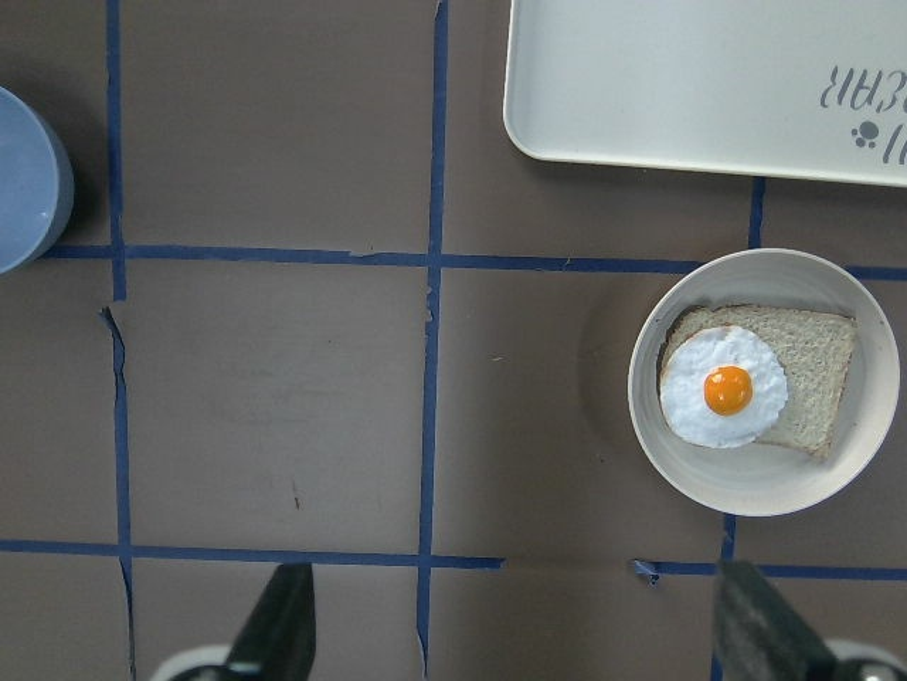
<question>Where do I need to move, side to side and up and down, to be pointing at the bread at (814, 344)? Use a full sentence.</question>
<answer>To aim the arm at the bread at (814, 344), jog it 25.1 cm right and 2.2 cm up.</answer>
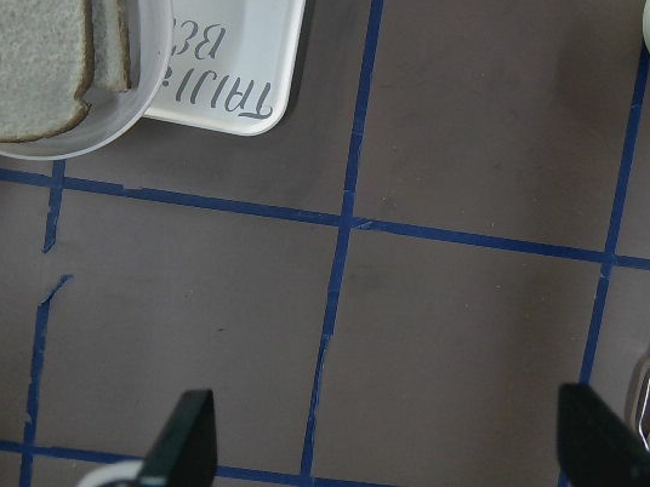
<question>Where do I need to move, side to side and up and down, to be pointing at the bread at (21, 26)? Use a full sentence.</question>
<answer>To aim the arm at the bread at (21, 26), jog it 22.0 cm left and 14.9 cm up.</answer>
